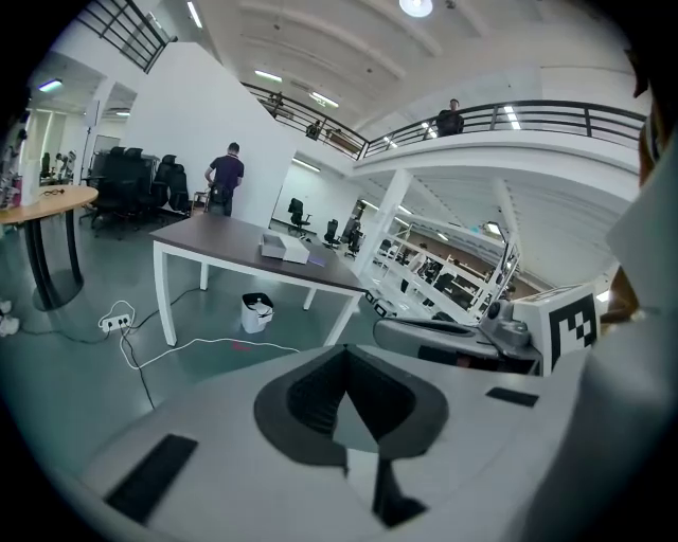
<question>What's the as-the-crow-flies distance from the box seen at [283, 248] to the point at [327, 241]? Measure in meters.</question>
<answer>Approximately 5.07 m</answer>
<question>Any idea how far the point at [444, 310] is from the point at [357, 193]? Measure in meters.</question>
<answer>Approximately 5.52 m</answer>
<question>Depth-wise, which is further back, the box seen at [283, 248] or the point at [327, 241]?</question>
<answer>The point at [327, 241]</answer>
<question>In this image, which is closer: the point at [210, 192] or the point at [358, 187]?</question>
<answer>The point at [210, 192]</answer>
<question>what is distance of the point at [326, 307] to the camera
Measure in meters.</question>
<answer>Approximately 2.05 m</answer>
<question>How far is the point at [357, 193] from where the picture was taken? Measure in meters.</question>
<answer>Approximately 5.94 m</answer>
<question>Estimate how far from the lens the point at [370, 325] is. Measure in meters.</question>
<answer>Approximately 2.20 m</answer>
